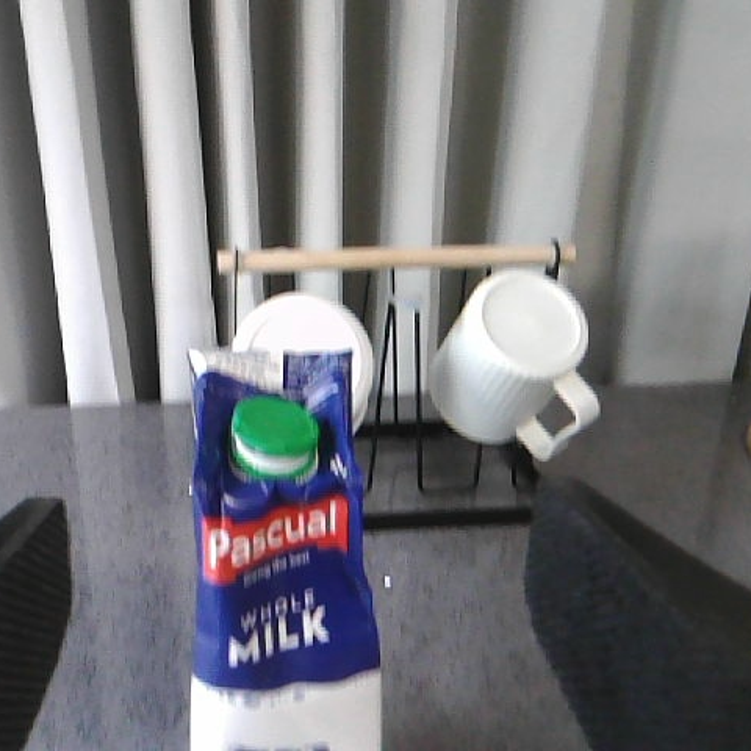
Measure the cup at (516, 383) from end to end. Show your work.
Real span ≈ 11.6 cm
Opposite edges: (482, 442), (571, 294)
Apparent span = √((571 - 482)² + (442 - 294)²) = 173 px
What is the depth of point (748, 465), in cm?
60.6
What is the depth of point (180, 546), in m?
0.503
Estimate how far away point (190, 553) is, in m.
0.496
